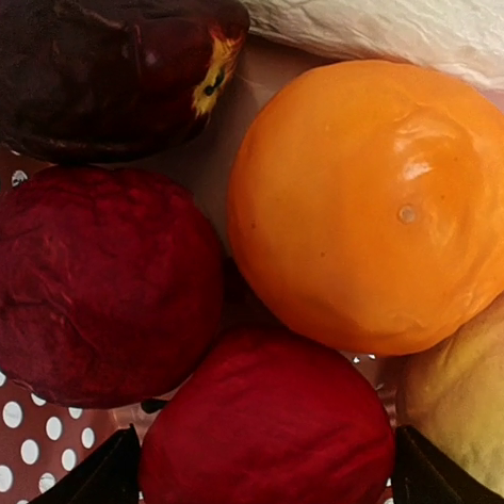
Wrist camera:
For a straight-on approach to the dark red apple at (92,288), shift the end effector 3.4 cm to the left and 5.5 cm up.
Measured at the fingertips, my distance to the basket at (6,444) is 8.2 cm.
